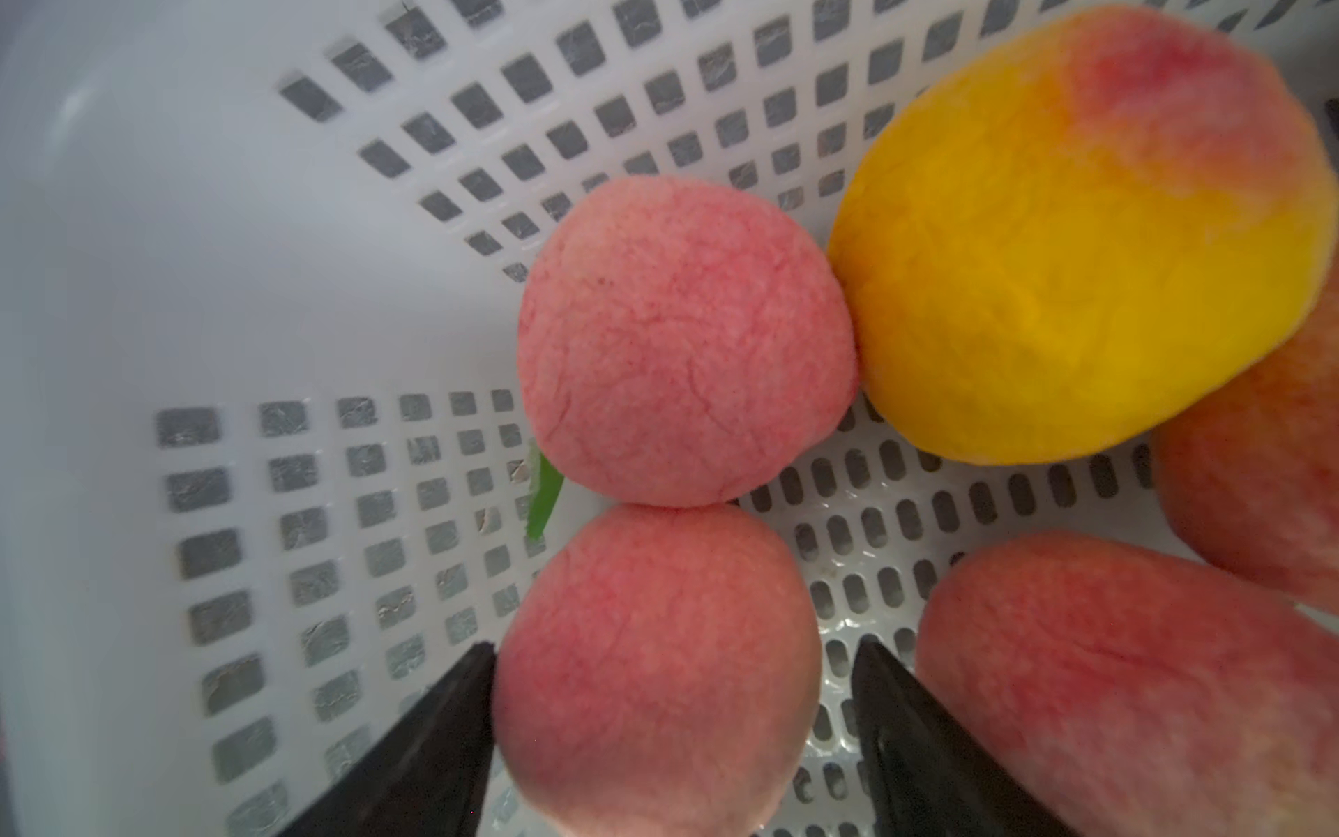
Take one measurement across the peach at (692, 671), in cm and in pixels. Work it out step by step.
Physical span ≈ 6.1 cm
Endpoints: (496, 671), (820, 671)
Span in pixels = 820 - 496 = 324 px
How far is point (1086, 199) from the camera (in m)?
0.063
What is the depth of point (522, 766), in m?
0.078
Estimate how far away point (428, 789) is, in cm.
7.0
